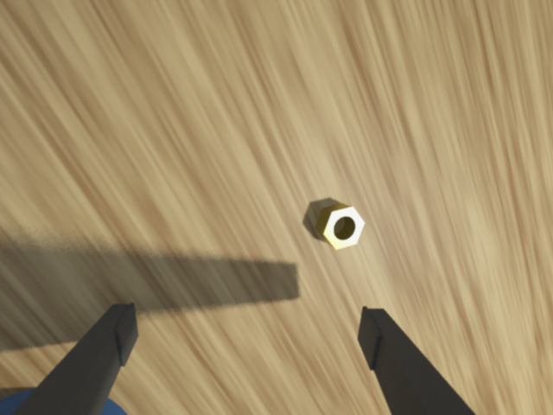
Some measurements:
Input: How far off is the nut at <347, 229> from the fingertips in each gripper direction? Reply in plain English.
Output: 1.7 inches right, 1.0 inches up and 1.1 inches forward, relative to the hand.
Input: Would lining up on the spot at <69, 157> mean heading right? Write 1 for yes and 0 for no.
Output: 0
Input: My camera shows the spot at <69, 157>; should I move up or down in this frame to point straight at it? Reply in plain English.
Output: Up in the wrist-cam view.
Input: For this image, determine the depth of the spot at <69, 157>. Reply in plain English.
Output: I'd say 4.2 inches.
